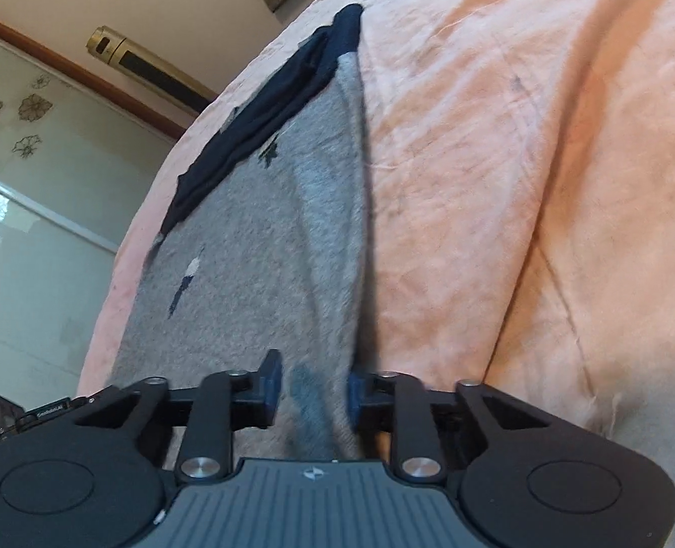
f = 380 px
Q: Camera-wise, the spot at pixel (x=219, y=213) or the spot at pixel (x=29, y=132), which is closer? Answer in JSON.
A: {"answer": "spot at pixel (x=219, y=213)"}
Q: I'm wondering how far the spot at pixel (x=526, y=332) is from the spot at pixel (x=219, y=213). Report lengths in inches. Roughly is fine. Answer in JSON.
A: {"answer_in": 13}
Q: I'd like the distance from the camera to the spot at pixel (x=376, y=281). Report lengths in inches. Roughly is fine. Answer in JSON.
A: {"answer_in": 6}
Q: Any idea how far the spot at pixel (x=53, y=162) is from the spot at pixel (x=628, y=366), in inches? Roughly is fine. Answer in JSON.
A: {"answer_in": 61}
